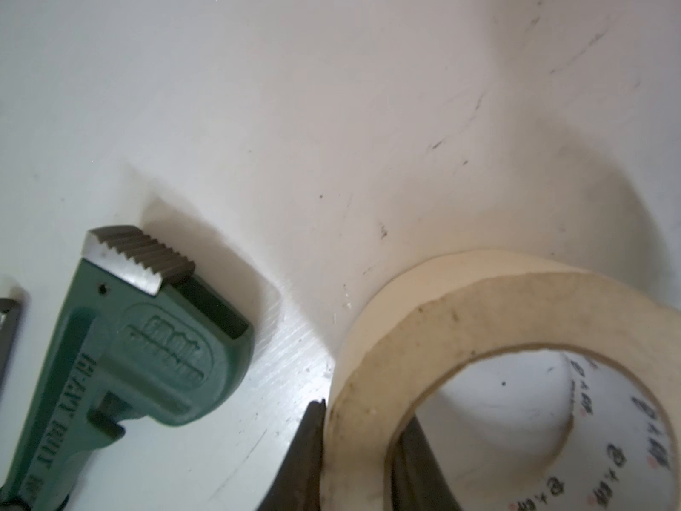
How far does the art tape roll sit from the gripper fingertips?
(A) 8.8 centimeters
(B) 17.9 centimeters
(A) 8.8 centimeters

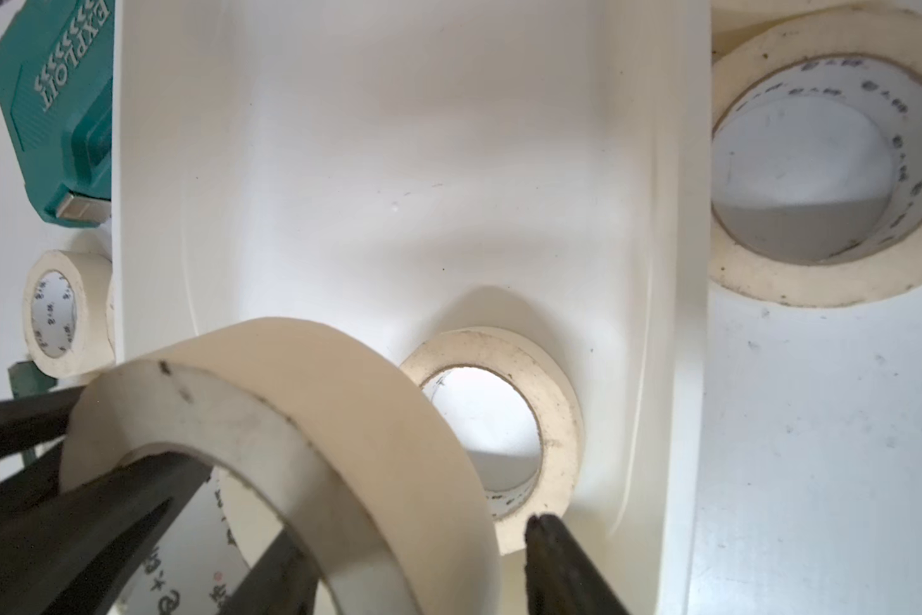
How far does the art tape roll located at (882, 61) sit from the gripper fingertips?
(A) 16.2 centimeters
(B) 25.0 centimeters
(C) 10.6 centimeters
(B) 25.0 centimeters

